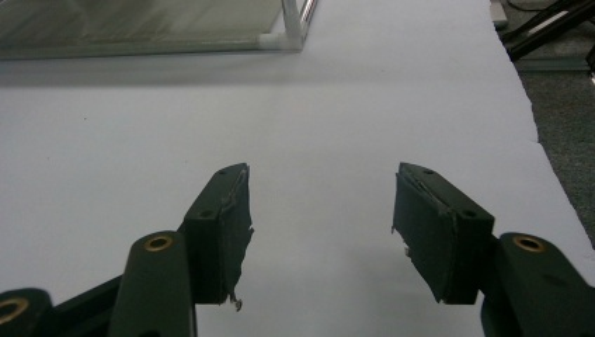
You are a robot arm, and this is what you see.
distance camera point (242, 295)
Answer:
13.0 cm
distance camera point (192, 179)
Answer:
17.3 cm
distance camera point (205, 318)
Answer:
12.7 cm
